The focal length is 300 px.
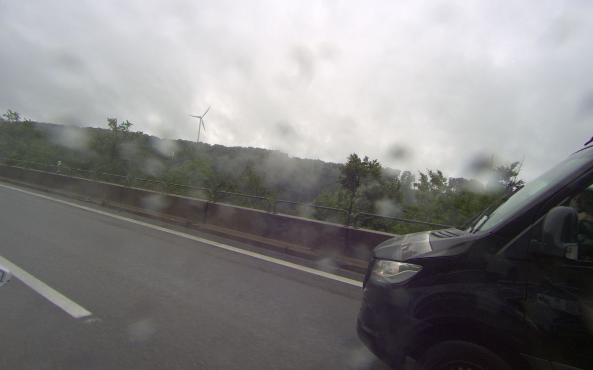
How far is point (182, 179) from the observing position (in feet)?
99.3

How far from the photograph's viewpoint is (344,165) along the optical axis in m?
14.0

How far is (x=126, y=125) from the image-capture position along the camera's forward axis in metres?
32.1

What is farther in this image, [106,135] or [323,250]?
[106,135]

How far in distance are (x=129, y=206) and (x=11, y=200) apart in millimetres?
3622

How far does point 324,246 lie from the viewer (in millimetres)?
7785

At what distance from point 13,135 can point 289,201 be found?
158 ft

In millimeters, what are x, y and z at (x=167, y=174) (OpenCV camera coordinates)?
(-13014, -1764, 30483)

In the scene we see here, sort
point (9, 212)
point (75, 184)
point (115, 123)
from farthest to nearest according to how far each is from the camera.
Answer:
point (115, 123), point (75, 184), point (9, 212)

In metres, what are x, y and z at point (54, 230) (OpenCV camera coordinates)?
(-5.44, 0.81, 6.80)

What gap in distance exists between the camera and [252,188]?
78.9 ft

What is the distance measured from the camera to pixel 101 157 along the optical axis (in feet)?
101

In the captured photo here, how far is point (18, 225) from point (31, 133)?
149ft

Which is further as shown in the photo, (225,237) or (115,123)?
(115,123)

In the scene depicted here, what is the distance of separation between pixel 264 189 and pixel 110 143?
18606 mm

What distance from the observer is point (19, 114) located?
1597 inches

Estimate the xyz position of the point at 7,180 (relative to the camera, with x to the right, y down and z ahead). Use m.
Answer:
(-16.24, -0.67, 17.06)

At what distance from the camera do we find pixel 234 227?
946cm

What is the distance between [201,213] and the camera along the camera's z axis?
10.3 meters

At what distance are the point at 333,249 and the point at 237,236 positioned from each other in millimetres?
2746

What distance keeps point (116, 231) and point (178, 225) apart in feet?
7.29

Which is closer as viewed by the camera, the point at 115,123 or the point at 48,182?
the point at 48,182

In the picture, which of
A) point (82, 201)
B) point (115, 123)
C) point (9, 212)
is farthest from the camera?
point (115, 123)
